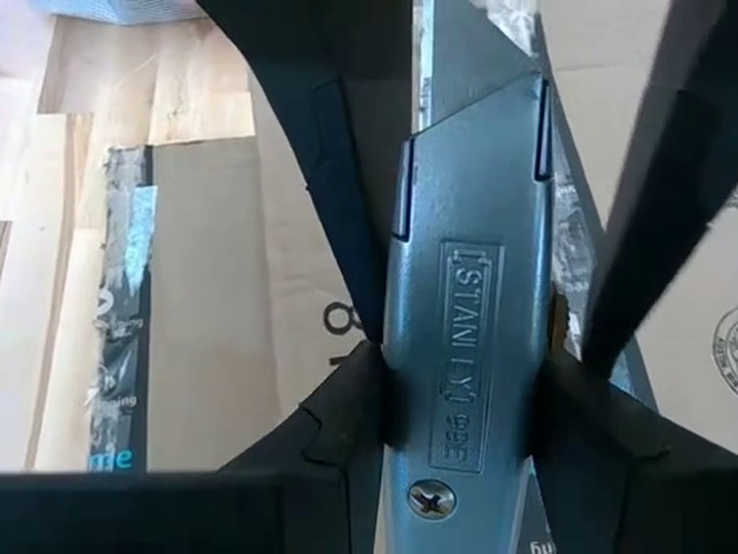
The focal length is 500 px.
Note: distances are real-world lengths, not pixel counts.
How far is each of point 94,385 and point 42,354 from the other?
0.043 meters

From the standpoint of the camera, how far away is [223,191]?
381 millimetres

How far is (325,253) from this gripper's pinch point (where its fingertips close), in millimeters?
150

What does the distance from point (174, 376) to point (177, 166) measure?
0.518 ft

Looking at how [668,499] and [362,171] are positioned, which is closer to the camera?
[668,499]

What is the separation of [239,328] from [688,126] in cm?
31.6

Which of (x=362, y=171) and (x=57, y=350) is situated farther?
(x=57, y=350)

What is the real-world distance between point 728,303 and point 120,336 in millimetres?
361

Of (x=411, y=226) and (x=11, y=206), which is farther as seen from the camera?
(x=11, y=206)

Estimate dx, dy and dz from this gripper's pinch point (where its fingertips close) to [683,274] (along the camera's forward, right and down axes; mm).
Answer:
(129, 138, -20)

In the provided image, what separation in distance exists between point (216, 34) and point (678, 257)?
44.7 cm

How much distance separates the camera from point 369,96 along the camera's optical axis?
0.088 m

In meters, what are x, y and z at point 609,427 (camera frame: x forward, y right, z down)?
(0.065, 0.033, 0.020)

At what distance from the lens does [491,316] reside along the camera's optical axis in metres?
0.085

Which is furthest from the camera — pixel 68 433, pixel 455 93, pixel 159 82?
pixel 159 82

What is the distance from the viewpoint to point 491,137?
0.258 ft

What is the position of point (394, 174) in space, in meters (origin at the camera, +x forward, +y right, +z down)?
(0.097, 0.005, -0.020)

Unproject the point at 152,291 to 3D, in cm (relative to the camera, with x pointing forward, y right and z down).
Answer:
(35.5, -14.7, 1.0)

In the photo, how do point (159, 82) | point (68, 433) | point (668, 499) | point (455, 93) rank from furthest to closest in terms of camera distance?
1. point (159, 82)
2. point (68, 433)
3. point (455, 93)
4. point (668, 499)

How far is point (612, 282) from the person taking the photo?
7.9 cm

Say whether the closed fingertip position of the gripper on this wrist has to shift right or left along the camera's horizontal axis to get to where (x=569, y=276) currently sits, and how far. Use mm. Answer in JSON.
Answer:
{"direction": "right", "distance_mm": 80}

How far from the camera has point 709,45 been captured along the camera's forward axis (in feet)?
0.190

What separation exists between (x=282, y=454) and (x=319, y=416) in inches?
0.43

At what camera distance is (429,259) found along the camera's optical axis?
85 mm

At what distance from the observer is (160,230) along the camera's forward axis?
1.216ft

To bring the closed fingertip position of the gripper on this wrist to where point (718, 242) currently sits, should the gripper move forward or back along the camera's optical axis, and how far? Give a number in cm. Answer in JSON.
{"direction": "forward", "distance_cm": 13.3}

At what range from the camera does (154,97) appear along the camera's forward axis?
41.0cm
